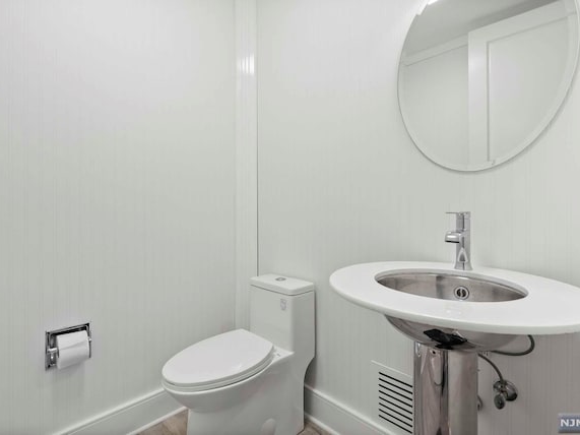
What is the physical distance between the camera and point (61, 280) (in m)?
1.25

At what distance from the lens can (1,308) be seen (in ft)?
3.65

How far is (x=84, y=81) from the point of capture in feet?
4.26

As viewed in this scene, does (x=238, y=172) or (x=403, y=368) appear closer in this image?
(x=403, y=368)

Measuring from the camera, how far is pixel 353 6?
1.39 meters

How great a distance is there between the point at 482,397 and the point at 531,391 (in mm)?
142

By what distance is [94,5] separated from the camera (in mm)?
1326

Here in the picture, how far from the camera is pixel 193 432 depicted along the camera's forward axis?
3.74ft

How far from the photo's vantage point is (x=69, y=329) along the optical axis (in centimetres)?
126

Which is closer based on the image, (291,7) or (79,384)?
(79,384)

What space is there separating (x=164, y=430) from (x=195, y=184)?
1.22 metres

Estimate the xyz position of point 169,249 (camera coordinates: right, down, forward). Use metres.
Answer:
(-0.63, 0.17, 1.58)

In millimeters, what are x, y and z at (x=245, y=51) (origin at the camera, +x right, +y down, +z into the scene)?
(-272, -1005, 1859)

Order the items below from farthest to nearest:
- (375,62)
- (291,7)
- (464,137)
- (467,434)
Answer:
(291,7), (375,62), (464,137), (467,434)

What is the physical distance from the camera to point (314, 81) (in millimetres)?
1540

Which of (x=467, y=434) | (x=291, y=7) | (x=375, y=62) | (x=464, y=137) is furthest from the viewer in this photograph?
(x=291, y=7)

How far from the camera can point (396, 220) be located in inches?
49.8

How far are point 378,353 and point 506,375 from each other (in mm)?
445

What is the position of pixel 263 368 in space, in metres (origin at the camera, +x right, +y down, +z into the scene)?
(-0.11, 0.60, 1.22)

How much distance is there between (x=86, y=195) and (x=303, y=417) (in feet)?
4.65

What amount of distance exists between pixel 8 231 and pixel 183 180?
0.75 m

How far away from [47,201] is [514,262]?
1709 mm

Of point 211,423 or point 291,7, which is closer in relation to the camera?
point 211,423
